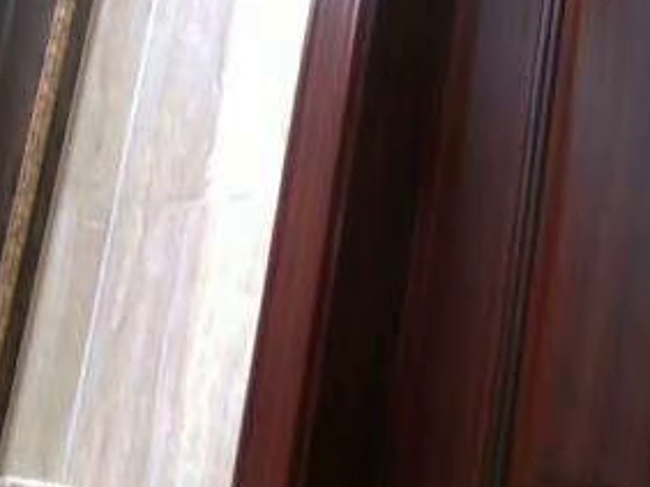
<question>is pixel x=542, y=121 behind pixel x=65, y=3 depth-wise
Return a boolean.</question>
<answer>false</answer>
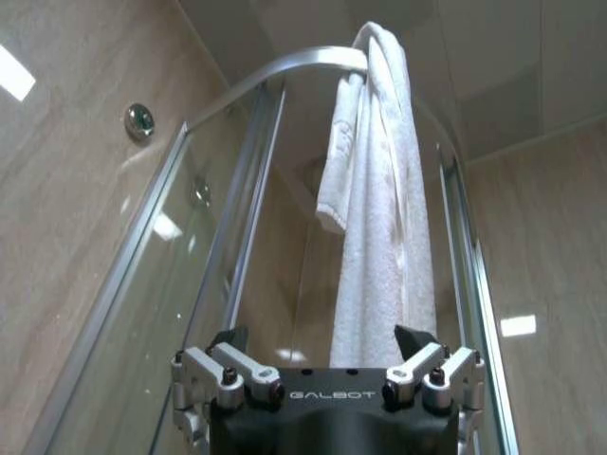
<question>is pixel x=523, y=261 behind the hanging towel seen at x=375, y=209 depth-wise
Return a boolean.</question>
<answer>true</answer>
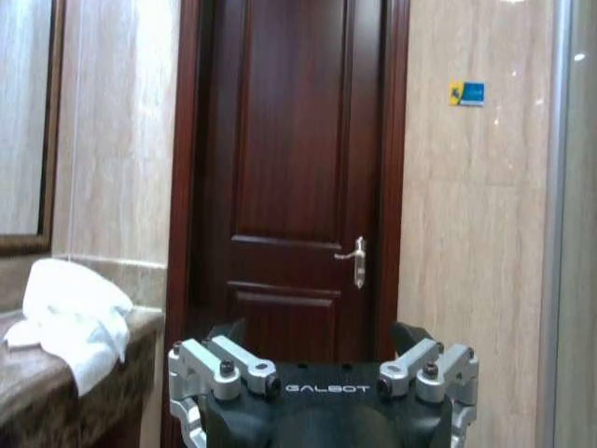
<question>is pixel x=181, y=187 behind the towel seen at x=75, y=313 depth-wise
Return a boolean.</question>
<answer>true</answer>
